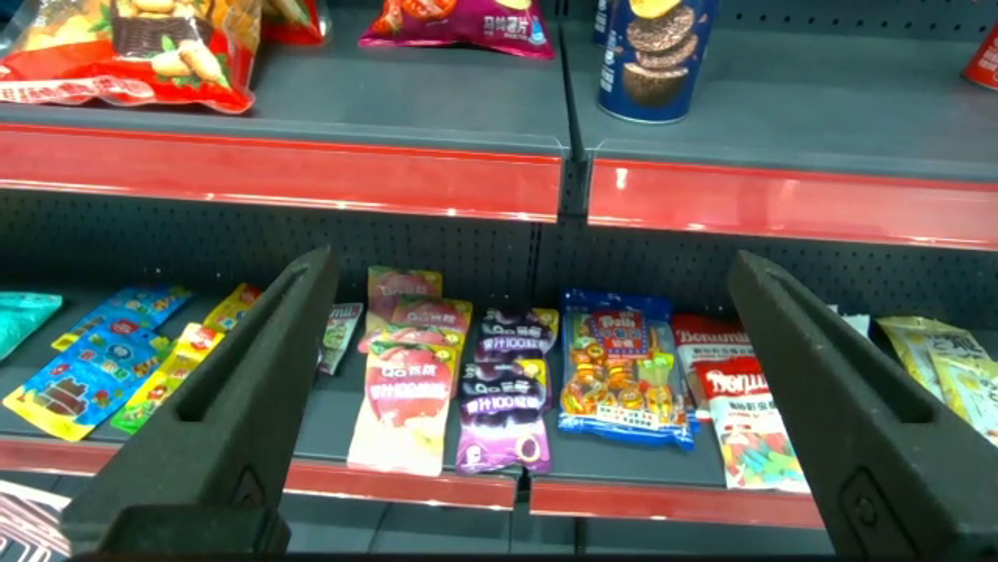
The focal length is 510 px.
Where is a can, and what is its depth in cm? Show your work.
Position in the image: (660, 28)
Endpoints: (605, 49), (700, 64)
Size in pixels = √((700 - 605)² + (64 - 49)²) = 96 px
Actual size ≈ 6.2 cm
Depth = focal length · actual size / size in pixels = 510 · 6.2 / 96 = 32.9 cm
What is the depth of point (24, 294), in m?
0.766
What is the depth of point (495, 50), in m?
0.448
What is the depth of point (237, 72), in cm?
33.3
